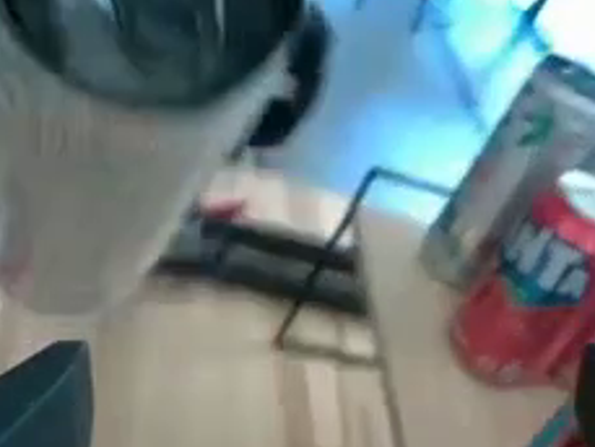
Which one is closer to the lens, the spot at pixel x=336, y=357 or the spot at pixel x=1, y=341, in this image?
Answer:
the spot at pixel x=1, y=341
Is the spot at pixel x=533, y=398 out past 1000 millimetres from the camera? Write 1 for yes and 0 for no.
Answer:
0
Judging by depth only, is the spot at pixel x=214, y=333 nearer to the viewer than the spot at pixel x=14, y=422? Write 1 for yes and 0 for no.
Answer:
0
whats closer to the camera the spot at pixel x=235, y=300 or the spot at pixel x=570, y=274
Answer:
the spot at pixel x=570, y=274
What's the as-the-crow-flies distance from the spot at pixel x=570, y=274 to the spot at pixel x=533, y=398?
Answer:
94 millimetres
